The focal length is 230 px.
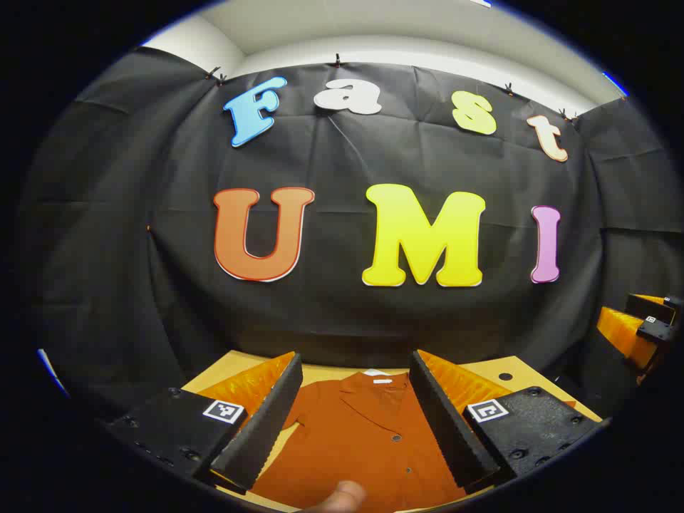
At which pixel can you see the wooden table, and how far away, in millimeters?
(519, 370), 482 millimeters

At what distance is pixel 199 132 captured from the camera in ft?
1.960

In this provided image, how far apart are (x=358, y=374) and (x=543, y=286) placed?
25.96 inches

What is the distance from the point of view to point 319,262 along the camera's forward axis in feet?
1.915

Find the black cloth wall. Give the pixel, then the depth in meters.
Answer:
(362, 299), 0.574 meters

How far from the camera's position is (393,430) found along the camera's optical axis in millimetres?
335

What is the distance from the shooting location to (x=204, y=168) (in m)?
0.615

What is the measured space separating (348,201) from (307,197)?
115 mm

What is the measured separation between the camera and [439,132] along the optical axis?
1.799 feet

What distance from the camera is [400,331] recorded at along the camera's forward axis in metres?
0.581

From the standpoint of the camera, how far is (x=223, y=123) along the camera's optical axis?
61.6 cm

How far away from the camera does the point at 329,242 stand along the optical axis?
1.903ft

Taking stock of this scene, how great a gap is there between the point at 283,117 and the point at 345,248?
1.744ft

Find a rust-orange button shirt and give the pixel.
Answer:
(362, 434)

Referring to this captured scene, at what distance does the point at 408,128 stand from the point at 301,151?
328 millimetres

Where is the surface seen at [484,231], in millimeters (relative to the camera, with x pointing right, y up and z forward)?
(381, 80, 522)

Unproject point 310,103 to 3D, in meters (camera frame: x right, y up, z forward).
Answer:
(-0.117, 0.574, 0.591)
